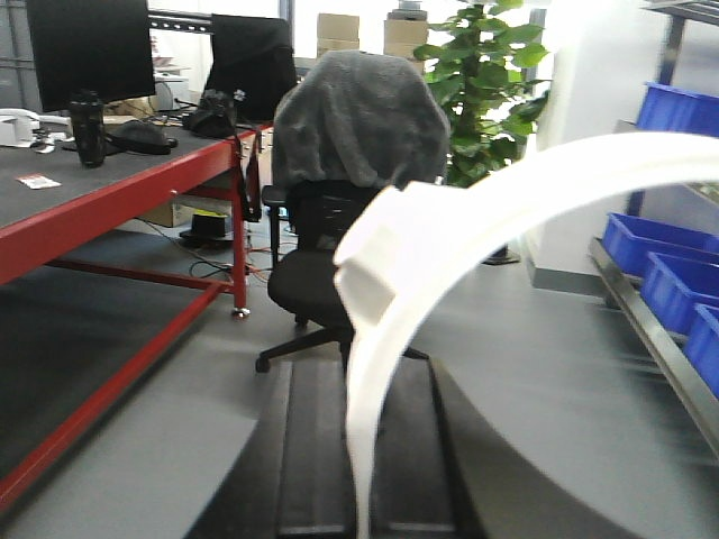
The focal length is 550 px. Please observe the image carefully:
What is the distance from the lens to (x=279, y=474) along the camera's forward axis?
76 millimetres

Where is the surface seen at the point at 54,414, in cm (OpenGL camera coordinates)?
(-95.3, -51.4, -176.0)

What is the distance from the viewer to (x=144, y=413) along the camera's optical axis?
181.5 cm

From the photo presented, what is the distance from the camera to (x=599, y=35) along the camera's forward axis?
101.46 inches

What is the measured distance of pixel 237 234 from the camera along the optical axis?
90.84 inches

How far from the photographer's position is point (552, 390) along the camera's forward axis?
82.29 inches

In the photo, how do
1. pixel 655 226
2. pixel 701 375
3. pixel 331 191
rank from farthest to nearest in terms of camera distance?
pixel 655 226, pixel 331 191, pixel 701 375

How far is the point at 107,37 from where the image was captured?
177.6 centimetres

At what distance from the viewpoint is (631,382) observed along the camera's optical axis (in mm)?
2167

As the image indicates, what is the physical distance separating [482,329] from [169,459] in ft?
4.618

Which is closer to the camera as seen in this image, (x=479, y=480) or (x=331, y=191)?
(x=479, y=480)

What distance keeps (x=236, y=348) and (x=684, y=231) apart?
1.960 meters

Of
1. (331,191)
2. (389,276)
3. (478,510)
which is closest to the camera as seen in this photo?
(478,510)

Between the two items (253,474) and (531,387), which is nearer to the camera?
(253,474)

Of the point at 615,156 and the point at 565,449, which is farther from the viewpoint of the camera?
the point at 565,449

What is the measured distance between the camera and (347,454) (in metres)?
0.082

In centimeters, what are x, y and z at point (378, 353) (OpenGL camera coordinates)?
(0.3, -1.5, -8.2)

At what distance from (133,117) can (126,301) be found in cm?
84.1

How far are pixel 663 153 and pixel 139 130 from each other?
181.6cm

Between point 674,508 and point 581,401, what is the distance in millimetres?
491

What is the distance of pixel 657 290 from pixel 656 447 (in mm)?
520

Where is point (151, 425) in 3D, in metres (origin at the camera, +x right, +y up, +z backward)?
(-0.653, -0.548, -1.766)

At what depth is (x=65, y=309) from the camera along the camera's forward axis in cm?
241.0
